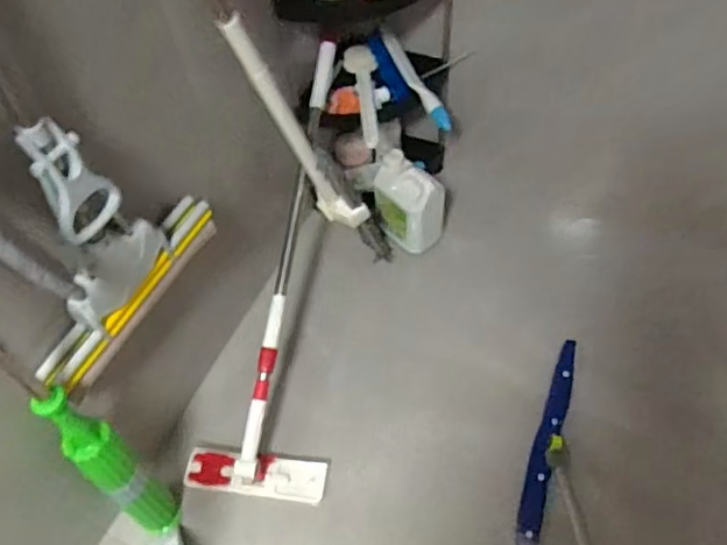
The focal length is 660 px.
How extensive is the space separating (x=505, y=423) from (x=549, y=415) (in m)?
0.09

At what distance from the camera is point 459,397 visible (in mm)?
1442

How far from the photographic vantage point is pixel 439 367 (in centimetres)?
148.0

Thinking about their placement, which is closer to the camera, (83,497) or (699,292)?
(83,497)

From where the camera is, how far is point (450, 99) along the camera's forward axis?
1.72 metres

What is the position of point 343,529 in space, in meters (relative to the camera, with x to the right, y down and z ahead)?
(-0.040, 0.508, 1.297)

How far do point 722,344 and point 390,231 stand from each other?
0.81m

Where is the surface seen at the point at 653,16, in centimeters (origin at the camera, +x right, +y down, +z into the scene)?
(63.6, -56.2, 144.3)

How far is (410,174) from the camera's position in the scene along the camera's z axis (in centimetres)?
146.0

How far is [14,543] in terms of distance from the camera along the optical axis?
1.13 meters

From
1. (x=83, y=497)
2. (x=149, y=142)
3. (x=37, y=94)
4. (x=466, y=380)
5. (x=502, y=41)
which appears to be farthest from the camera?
(x=502, y=41)

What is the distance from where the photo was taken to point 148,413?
4.366ft

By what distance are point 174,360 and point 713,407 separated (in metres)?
1.20

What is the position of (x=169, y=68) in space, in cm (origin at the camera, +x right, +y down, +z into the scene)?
(-29.9, -31.5, 101.3)

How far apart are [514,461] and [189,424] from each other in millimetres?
699

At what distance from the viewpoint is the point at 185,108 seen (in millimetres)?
1073

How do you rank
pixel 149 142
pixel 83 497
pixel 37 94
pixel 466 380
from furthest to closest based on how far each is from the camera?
1. pixel 466 380
2. pixel 83 497
3. pixel 149 142
4. pixel 37 94

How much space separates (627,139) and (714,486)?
0.81 metres

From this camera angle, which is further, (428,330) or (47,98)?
(428,330)

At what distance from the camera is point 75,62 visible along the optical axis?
0.87 metres

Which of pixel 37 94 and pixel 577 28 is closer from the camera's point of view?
pixel 37 94

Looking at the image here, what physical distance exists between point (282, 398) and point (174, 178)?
0.59 m

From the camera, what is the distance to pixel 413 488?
4.391ft
